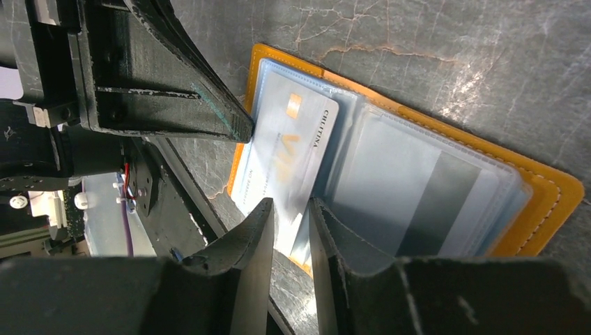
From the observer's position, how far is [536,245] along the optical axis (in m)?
0.091

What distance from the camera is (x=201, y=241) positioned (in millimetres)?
268

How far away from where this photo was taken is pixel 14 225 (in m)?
1.165

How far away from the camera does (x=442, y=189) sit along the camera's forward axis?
10.5cm

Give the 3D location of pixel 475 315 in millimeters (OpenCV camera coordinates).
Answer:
(18, 15, 30)

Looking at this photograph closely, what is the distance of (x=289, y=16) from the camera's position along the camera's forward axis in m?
0.155

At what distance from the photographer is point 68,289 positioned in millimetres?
31

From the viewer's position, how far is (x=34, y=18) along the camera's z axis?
12.7 cm

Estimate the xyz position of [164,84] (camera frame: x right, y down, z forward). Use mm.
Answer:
(-69, -45, 159)

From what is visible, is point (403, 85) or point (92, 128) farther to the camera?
point (92, 128)

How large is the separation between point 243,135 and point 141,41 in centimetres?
6.9

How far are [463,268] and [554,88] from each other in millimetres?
82

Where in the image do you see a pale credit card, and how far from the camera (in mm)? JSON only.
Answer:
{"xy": [293, 149], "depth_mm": 152}

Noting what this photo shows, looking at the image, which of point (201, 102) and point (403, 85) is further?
point (201, 102)

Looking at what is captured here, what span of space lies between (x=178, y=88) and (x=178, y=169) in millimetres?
157

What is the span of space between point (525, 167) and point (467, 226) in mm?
25

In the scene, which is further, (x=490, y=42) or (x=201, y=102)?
(x=201, y=102)

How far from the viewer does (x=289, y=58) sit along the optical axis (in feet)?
0.515
